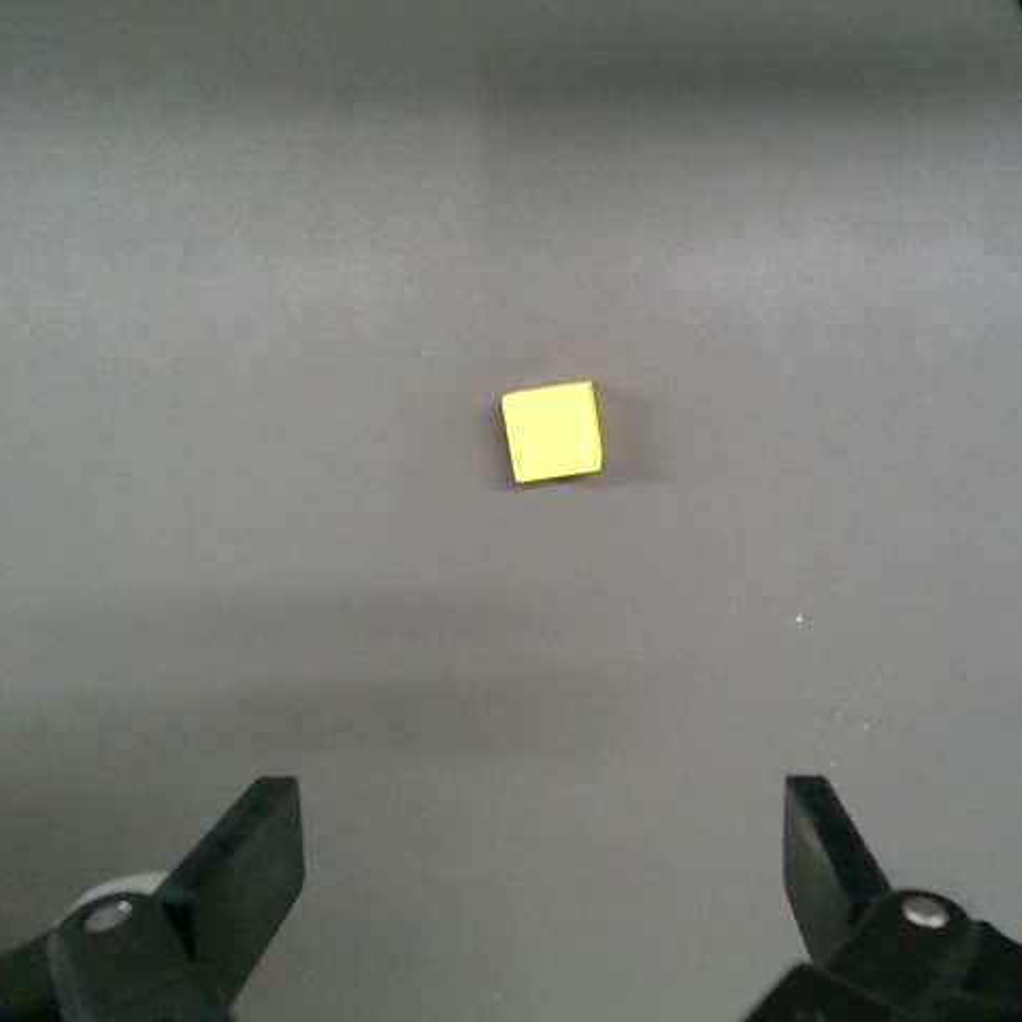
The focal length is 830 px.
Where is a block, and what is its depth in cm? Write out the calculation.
Location: (548, 420)
Edge pixels: (546, 386), (559, 476)
Apparent span = sqrt((559 - 546)^2 + (476 - 386)^2) = 91 px
True span ≈ 5.1 cm
Distance from the camera = focal length * true span / apparent span = 830 * 5.1 / 91 = 46.5 cm
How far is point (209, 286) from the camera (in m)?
0.499
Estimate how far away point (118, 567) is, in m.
0.533
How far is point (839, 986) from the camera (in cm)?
8.5
